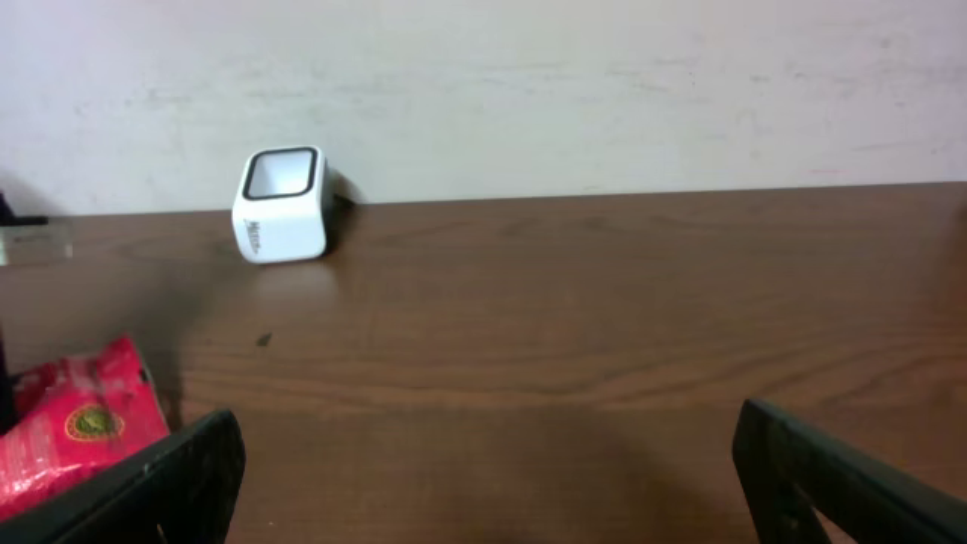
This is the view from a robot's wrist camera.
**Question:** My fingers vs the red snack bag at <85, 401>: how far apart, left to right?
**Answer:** 25.7 centimetres left

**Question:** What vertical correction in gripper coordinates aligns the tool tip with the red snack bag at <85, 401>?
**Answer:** 13.8 centimetres down

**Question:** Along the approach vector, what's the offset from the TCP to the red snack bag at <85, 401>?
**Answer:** 17.8 centimetres

